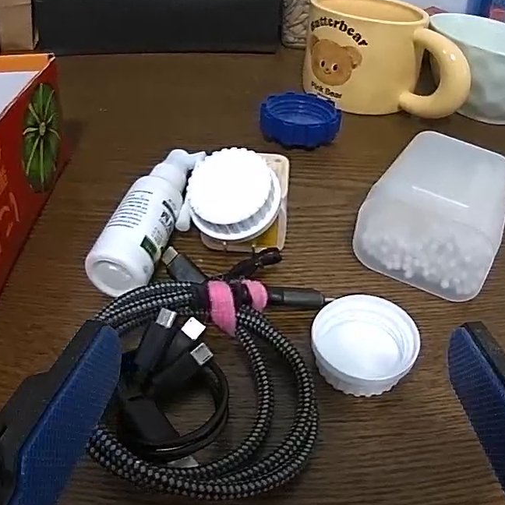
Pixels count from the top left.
Q: Determine the distance from the white lid at pixel (365, 354) to the blue cap at pixel (301, 121).
A: 18 centimetres
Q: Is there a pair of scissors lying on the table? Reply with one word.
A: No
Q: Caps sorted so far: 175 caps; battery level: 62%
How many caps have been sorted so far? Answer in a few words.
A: 175 caps
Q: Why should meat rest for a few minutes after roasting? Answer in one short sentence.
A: Resting helps the meat keep more of its juices when it is sliced.
Q: Please compare the small white bottle at pixel (137, 226) and the yellow bear mug at pixel (371, 62) and say which is nearer to the camera.
A: the small white bottle
Q: the blue cap at pixel (301, 121) how wide
A: 5 centimetres
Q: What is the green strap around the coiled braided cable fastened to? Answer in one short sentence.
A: The strap around the braided cable is pink, not green, and it is wrapped around the coil to hold it together.
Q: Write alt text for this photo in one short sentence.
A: A dark wooden table holds coiled cables, plastic caps, a small bottle, a clear container and a mug between two blue gripper fingers.
Q: Compute the norm of the vector from the round white cap at pixel (234, 195) to the small white bottle at pixel (137, 226).
A: 4 centimetres
